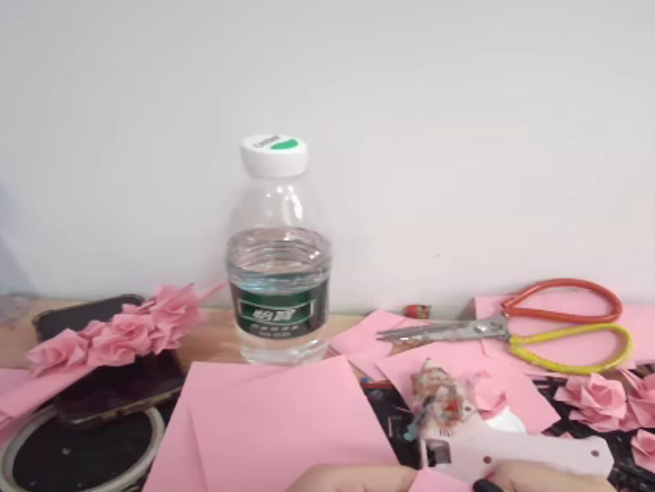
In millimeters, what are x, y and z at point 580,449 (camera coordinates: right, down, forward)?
(152, 163, 268)

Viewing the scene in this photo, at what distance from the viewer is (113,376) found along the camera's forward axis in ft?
1.247

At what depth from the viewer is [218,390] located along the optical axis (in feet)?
1.108

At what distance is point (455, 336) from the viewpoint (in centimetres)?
39.3

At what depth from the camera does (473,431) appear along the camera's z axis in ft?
0.949

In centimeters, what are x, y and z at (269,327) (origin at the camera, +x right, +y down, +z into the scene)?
(-3.4, 7.0, 32.9)

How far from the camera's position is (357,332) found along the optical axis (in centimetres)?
41.6

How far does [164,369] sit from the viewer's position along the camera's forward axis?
38.0 cm

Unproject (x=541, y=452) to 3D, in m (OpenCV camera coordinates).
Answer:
(0.127, 0.165, 0.271)

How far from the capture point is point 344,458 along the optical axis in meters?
0.295

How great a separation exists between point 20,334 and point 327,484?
0.309 meters

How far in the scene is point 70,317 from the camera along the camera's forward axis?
430 millimetres

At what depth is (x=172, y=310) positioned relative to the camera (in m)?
0.374
